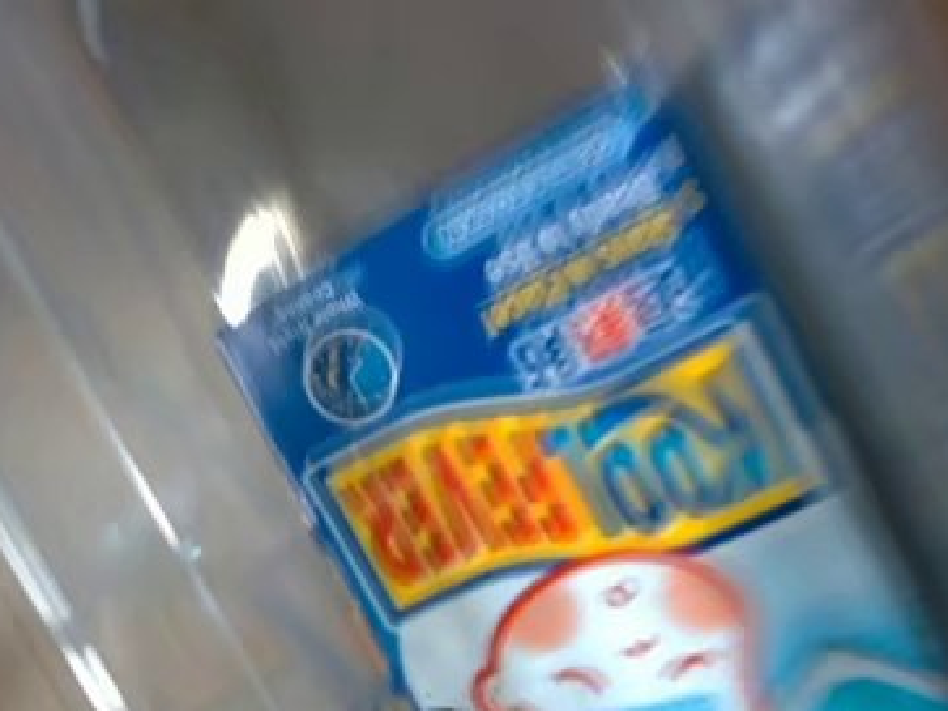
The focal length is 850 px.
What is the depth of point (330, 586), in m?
0.230
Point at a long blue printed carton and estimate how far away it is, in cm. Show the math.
Pixel: (523, 380)
Edges: (394, 676), (840, 453)
Size in the image = √((840 - 394)² + (676 - 453)²) = 499 px
Physical size ≈ 10.5 cm
Distance = focal length × physical size / size in the image = 850 × 10.5 / 499 = 17.9 cm
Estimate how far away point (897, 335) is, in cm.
19.1
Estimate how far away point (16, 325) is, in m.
0.233
